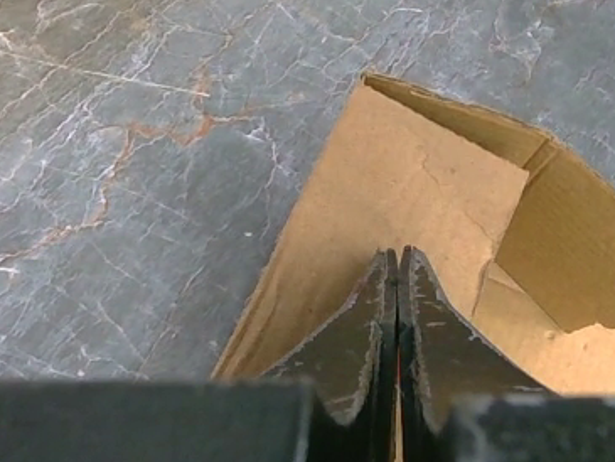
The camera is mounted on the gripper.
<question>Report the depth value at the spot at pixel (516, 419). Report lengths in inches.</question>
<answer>1.3 inches</answer>
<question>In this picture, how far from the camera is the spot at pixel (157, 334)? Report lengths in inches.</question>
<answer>9.1 inches</answer>
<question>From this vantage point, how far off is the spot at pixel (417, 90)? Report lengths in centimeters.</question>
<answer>16.1 centimeters</answer>
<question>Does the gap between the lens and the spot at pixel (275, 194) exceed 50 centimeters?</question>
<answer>no</answer>
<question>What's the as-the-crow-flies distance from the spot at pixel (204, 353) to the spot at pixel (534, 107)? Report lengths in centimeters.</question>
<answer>16.0 centimeters</answer>
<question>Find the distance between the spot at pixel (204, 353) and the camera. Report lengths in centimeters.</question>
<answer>22.9 centimeters</answer>
